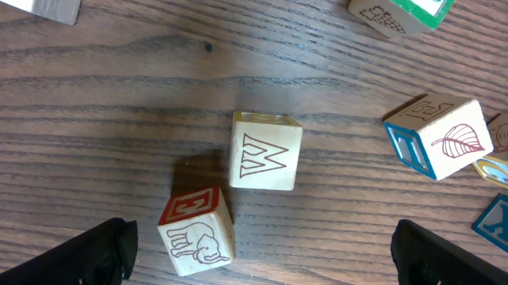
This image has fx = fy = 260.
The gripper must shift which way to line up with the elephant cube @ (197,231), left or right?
Relative to the end effector, the elephant cube @ (197,231) falls on the left.
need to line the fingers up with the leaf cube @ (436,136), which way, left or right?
Relative to the gripper, the leaf cube @ (436,136) is on the right.
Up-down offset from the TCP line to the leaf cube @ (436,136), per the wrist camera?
The up/down move of the end effector in its own frame that lines it up with the leaf cube @ (436,136) is 0.9 inches up.
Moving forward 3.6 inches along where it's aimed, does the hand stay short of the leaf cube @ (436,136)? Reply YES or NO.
NO
